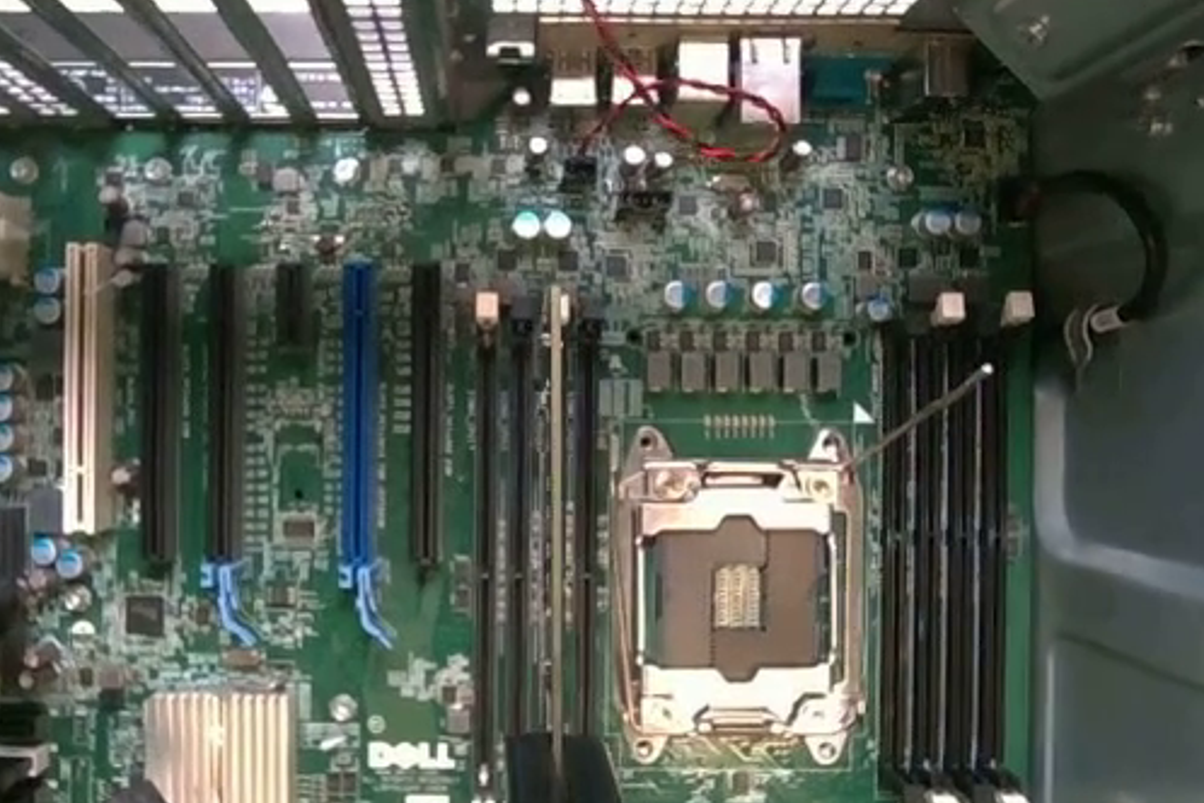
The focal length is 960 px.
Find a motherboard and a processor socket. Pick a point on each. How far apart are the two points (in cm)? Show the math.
Motherboard: pixel (409, 453), depth: about 29.4 cm
Processor socket: pixel (738, 564), depth: about 29.2 cm
Offset in the image plane: about 10.7 cm
Depth offset = 29.4 - 29.2 = 0.2 cm
Straight-line distance = sqrt(offset in the image plane^2 + depth offset^2) = sqrt(10.7^2 + 0.2^2) = 10.7 cm
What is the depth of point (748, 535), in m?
0.29
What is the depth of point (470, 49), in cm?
27.6
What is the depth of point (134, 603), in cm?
29.3
